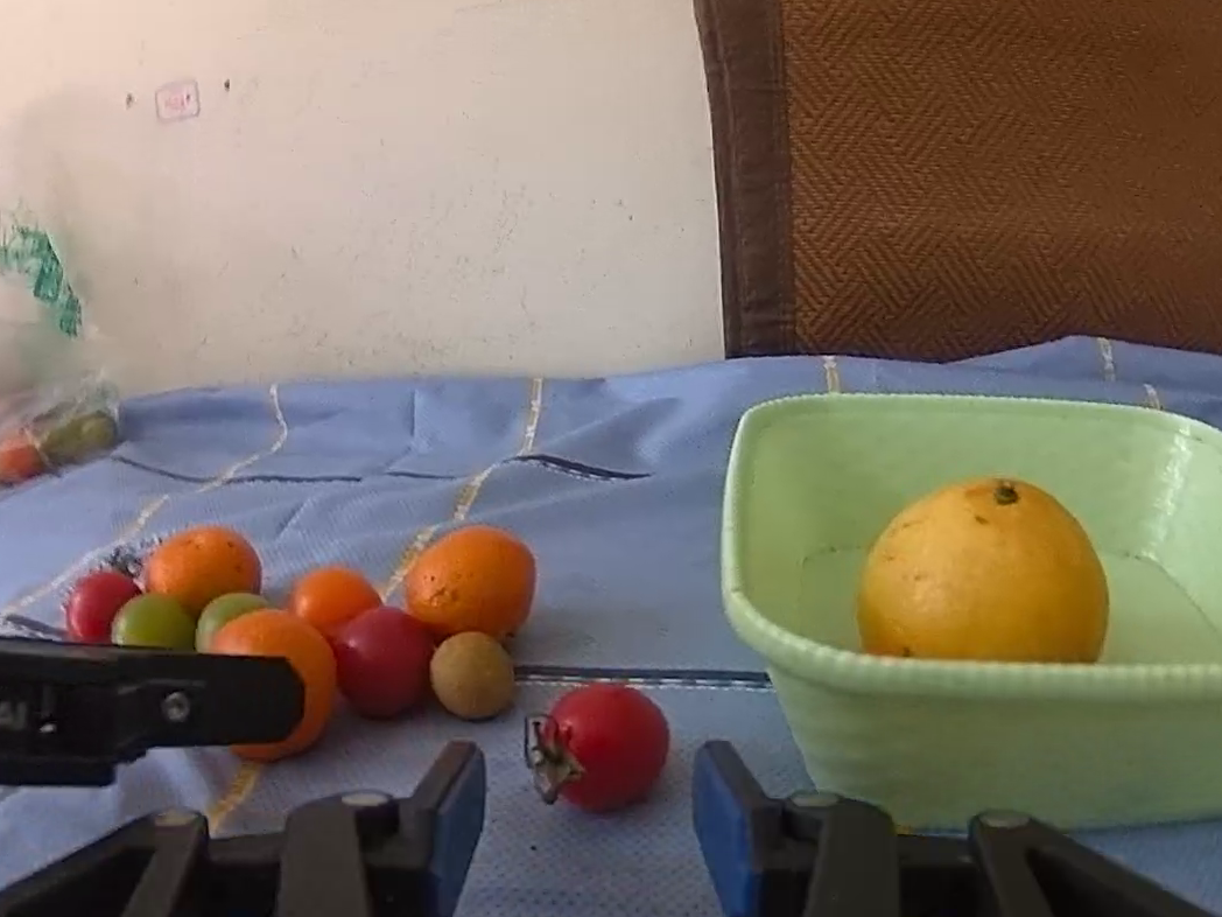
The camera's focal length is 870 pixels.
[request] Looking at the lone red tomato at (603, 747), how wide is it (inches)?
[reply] 1.2 in
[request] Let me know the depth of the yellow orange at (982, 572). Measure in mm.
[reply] 172 mm
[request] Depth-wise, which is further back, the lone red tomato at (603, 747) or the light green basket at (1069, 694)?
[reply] The lone red tomato
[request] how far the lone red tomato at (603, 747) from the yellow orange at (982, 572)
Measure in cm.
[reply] 8.9 cm
